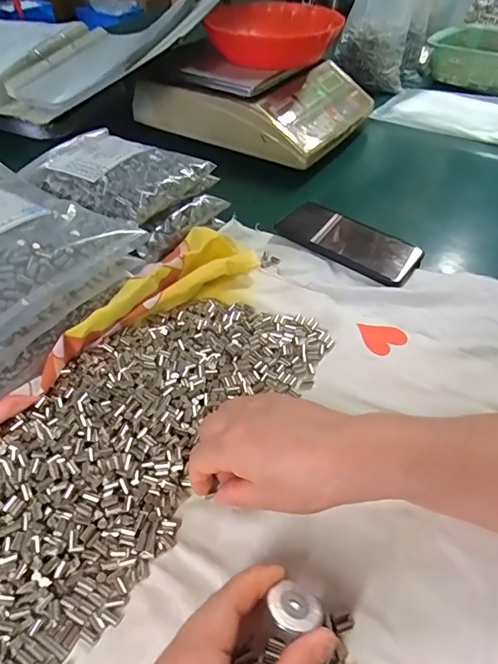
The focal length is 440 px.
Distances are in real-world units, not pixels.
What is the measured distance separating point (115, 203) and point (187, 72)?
1.115 feet

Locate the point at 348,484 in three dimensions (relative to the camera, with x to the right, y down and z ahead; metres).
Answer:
(0.056, 0.086, 0.250)

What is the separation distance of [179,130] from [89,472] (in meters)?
0.583

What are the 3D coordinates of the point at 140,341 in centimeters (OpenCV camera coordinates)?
(-9.6, 0.8, 39.3)

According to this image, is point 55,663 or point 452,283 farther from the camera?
point 452,283

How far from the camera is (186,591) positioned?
275 millimetres

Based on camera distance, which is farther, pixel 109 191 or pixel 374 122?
pixel 374 122

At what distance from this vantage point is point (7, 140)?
89.5cm

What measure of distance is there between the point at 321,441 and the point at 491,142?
696 mm

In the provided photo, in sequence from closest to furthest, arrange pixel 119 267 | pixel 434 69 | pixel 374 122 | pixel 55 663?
1. pixel 55 663
2. pixel 119 267
3. pixel 374 122
4. pixel 434 69

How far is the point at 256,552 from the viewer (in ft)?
0.946

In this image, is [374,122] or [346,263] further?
[374,122]

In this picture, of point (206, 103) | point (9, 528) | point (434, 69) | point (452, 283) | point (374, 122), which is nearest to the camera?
point (9, 528)

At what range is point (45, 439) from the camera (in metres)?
0.320

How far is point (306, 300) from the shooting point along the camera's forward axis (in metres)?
0.456

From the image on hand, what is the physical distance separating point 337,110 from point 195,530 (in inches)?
25.81

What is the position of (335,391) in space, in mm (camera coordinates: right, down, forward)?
(75, 51, 382)

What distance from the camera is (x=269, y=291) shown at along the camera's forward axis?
1.524ft

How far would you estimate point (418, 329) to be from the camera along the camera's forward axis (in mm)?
430

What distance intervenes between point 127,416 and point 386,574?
0.207 metres

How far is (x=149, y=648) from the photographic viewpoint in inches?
10.04

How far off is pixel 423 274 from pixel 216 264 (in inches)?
9.04

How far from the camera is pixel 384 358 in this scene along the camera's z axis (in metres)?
0.408
